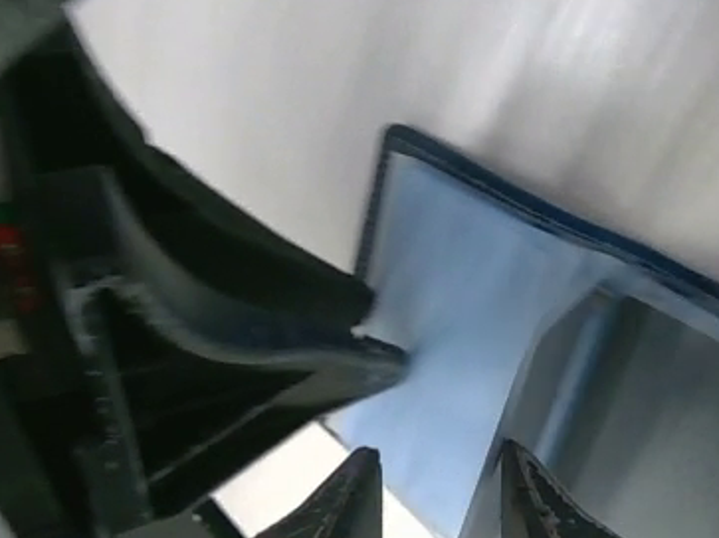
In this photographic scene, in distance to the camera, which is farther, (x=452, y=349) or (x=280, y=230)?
(x=280, y=230)

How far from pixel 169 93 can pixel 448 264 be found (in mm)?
147

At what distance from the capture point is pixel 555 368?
188mm

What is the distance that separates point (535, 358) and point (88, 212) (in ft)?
0.36

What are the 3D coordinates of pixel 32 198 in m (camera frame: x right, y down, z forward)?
(-0.049, -0.010, 0.126)

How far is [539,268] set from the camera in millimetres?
189

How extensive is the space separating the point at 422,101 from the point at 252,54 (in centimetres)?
7.5

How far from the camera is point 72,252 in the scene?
4.90 inches

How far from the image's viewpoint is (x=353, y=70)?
23.7 cm

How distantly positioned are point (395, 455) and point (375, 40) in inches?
4.79

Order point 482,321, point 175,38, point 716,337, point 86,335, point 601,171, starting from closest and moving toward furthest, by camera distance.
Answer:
point 86,335 → point 716,337 → point 601,171 → point 482,321 → point 175,38

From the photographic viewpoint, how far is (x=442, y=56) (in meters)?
0.21

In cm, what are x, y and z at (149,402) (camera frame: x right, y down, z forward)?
(-4.7, 3.0, 17.9)

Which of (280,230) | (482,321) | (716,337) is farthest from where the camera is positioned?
(280,230)

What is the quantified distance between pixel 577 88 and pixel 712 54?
33 millimetres

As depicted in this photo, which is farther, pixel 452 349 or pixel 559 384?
pixel 452 349

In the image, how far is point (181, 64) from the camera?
29.8cm

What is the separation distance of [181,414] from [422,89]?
10.7cm

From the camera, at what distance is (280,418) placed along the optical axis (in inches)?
8.07

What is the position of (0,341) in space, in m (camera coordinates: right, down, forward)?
(-0.054, 0.011, 0.126)

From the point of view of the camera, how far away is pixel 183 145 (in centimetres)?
30.4

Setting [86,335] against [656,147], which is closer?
[86,335]

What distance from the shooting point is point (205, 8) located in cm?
28.3
